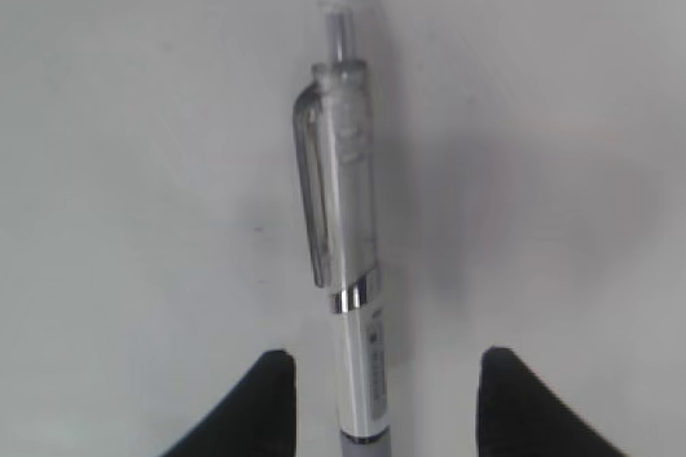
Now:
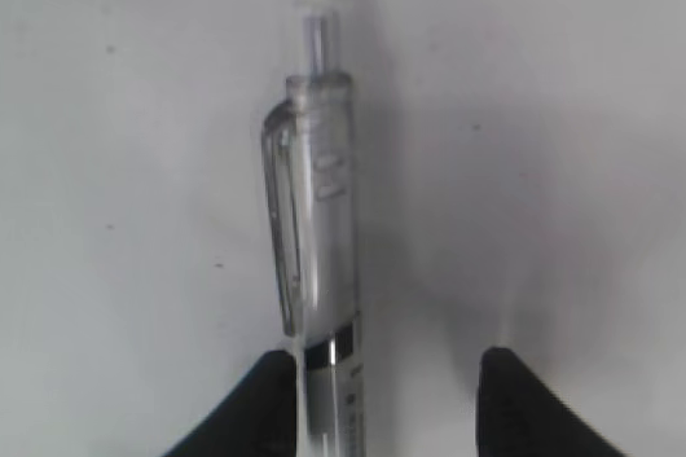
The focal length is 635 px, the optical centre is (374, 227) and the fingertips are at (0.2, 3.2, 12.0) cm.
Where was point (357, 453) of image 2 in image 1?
[379, 387]
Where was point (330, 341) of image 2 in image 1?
[354, 288]
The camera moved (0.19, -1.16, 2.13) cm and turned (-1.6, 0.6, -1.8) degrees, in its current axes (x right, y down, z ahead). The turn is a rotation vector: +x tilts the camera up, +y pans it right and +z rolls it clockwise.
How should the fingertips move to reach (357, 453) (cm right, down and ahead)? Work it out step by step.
In image 1: (379, 387)
Lens distortion: small
Corrected for the turn = (379, 387) rotated by (1.6, -0.6, 1.8) degrees = (368, 368)
Disparity in y = 368 - 453 = -85 px
Pixels from centre = 368 - 227 = 141 px
Depth = (focal length · move down - pixels from centre · move ahead) / disparity = (635 · (-1.16) - 141 · 2.13) / (-85) = (-736.6 - 300.33) / (-85) = -1036.93 / (-85) = 12.2 cm
Right of the camera = (x - centre x) · depth / focal length = (357 - 374) · 12.2 / 635 = -0.3 cm
Down from the camera = (y - centre y) · depth / focal length = (453 - 227) · 12.2 / 635 = 4.3 cm
Offset = (right, down, depth) - fingertips = (-0.3, 4.3, 12.2) - (0.2, 3.2, 12.0) = (-0.5, 1.1, 0.2) cm
Between the fingers? maybe
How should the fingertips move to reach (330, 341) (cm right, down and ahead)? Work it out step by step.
In image 1: (354, 288)
Lens distortion: small
Corrected for the turn = (354, 288) rotated by (1.6, -0.6, 1.8) degrees = (346, 269)
Disparity in y = 269 - 341 = -72 px
Pixels from centre = 269 - 227 = 42 px
Depth = (focal length · move down - pixels from centre · move ahead) / disparity = (635 · (-1.16) - 42 · 2.13) / (-72) = (-736.6 - 89.46) / (-72) = -826.06 / (-72) = 11.5 cm
Right of the camera = (x - centre x) · depth / focal length = (330 - 374) · 11.5 / 635 = -0.8 cm
Down from the camera = (y - centre y) · depth / focal length = (341 - 227) · 11.5 / 635 = 2.1 cm
Offset = (right, down, depth) - fingertips = (-0.8, 2.1, 11.5) - (0.2, 3.2, 12.0) = (-1.0, -1.1, -0.5) cm
Between the fingers? maybe
